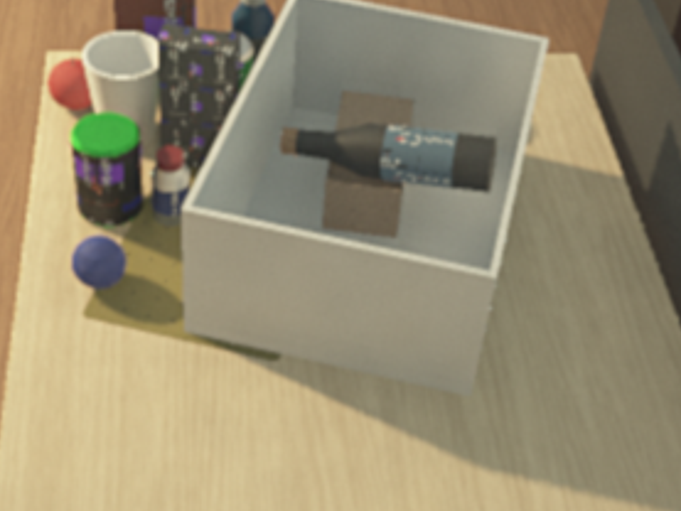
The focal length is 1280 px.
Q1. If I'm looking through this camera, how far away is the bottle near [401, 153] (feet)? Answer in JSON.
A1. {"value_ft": 4.4}

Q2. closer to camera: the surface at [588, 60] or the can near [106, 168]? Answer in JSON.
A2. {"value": "can near [106, 168]"}

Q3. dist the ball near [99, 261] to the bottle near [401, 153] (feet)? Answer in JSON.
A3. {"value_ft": 1.1}

